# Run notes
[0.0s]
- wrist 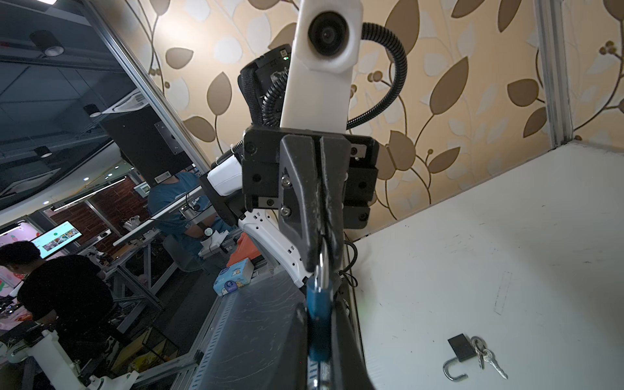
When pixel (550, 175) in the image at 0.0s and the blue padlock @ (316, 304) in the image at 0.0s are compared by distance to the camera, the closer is the blue padlock @ (316, 304) in the image at 0.0s.
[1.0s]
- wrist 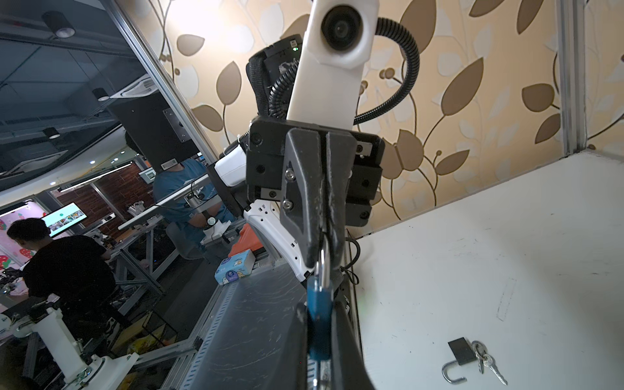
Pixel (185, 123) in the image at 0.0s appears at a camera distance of 68.8 cm.
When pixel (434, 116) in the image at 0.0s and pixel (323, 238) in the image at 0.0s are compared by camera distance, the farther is pixel (434, 116) in the image at 0.0s.
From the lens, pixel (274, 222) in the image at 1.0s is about 48.2 cm away.
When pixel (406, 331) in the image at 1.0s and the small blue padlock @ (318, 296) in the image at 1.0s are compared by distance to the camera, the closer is the small blue padlock @ (318, 296) in the image at 1.0s.
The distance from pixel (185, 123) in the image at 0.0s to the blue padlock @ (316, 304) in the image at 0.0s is 77.4 cm.
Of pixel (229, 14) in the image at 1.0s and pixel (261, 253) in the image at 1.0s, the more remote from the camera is pixel (261, 253) in the image at 1.0s.
